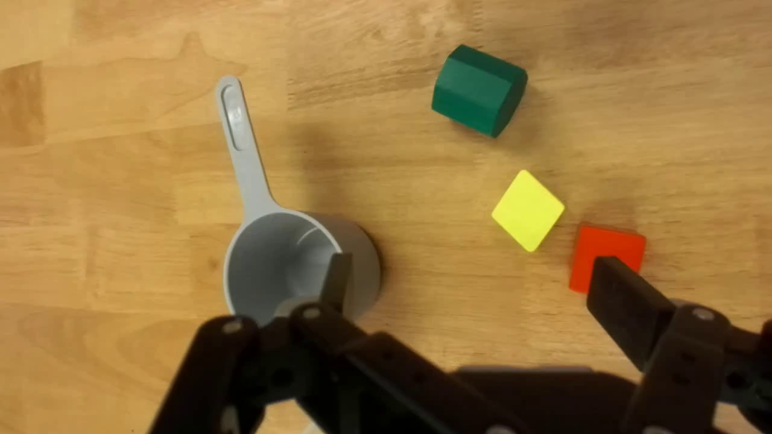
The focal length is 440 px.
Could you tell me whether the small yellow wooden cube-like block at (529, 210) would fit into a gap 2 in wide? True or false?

True

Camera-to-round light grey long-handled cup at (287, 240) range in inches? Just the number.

11.7

